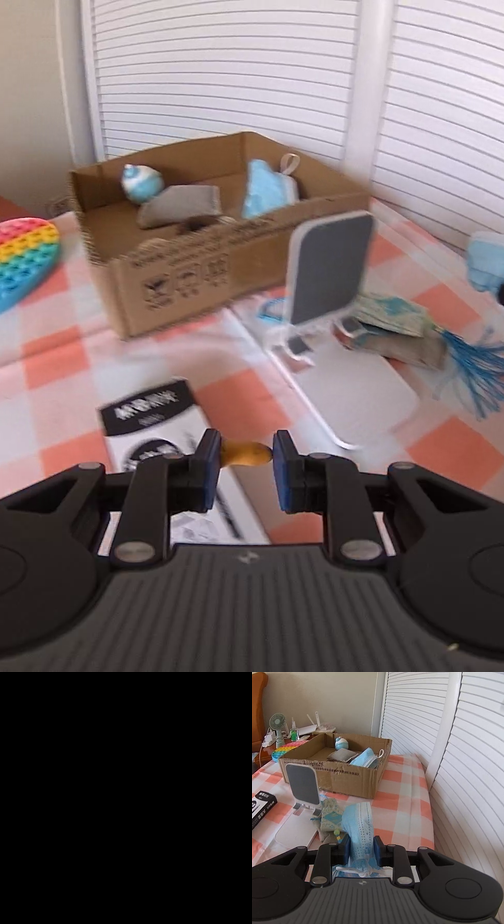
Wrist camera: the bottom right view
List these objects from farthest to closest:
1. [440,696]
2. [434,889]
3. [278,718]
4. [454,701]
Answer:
[278,718] > [440,696] > [454,701] > [434,889]

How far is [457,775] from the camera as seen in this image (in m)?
0.318

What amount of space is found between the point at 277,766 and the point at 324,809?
1.072 ft

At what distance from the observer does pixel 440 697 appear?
356 mm

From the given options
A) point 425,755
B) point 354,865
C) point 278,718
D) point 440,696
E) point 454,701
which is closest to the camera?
point 354,865

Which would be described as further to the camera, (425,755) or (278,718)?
(278,718)

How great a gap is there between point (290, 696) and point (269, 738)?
0.358m

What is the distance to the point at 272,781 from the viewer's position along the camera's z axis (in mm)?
338

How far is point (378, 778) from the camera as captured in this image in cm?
29.9

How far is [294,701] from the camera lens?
729mm

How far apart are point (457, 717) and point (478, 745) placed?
99 mm

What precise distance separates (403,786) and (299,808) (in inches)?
10.13

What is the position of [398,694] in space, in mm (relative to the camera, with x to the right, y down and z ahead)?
(130, -576, 650)

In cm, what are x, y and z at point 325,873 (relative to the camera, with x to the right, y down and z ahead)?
(-2.4, 3.6, 5.8)

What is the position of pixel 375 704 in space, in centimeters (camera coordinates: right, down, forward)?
(0.0, -68.6, 90.0)

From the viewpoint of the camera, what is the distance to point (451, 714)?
0.963 feet

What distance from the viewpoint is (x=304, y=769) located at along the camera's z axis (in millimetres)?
199

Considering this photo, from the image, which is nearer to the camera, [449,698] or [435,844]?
[449,698]

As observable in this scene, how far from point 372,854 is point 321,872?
7.0cm

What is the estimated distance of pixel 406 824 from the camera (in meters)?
0.276

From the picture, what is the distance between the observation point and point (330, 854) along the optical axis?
0.267ft

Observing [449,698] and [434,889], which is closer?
[434,889]

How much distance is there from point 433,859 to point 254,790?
448mm
